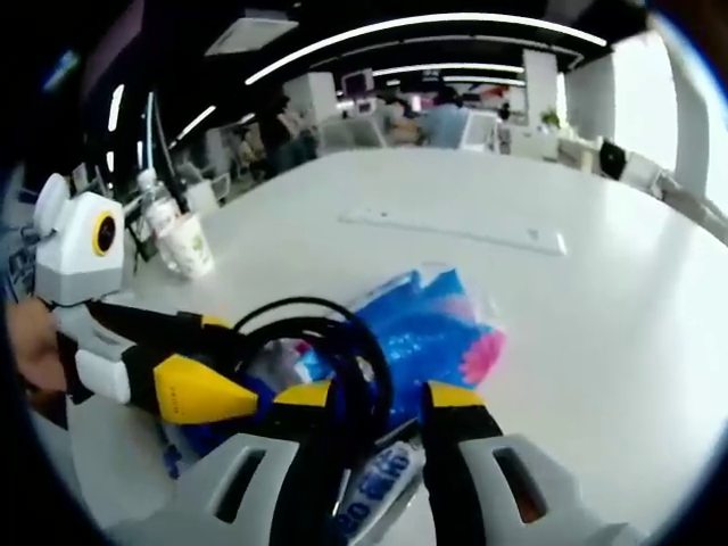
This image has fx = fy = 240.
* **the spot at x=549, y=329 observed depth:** 0.144 meters
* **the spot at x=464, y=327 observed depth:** 0.145 meters
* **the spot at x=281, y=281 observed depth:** 0.237 meters
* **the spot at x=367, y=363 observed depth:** 0.123 meters
